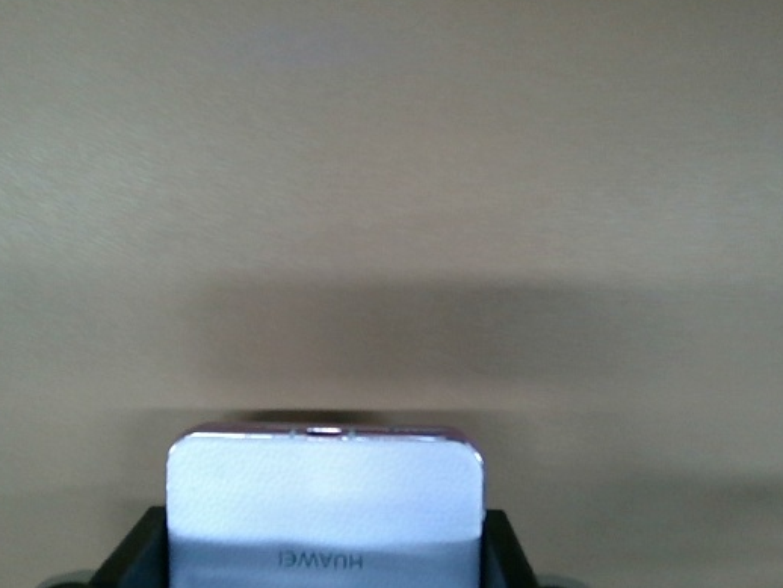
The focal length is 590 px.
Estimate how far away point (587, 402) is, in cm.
17.8
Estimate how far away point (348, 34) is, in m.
0.162
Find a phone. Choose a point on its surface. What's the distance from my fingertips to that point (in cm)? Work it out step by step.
Where the fingertips would meet: pixel (332, 531), depth ≈ 16.4 cm
Phone: pixel (325, 541), depth ≈ 13.2 cm
Ahead = object depth − fingertip depth = 13.2 − 16.4 = -3.2 cm
Right of the fingertips ≈ 0.1 cm
Down from the fingertips ≈ -0.9 cm
Distance = √(ahead² + right² + down²) = √((-3.2)² + 0.1² + (-0.9)²) = 3.3 cm
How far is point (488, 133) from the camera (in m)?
0.168
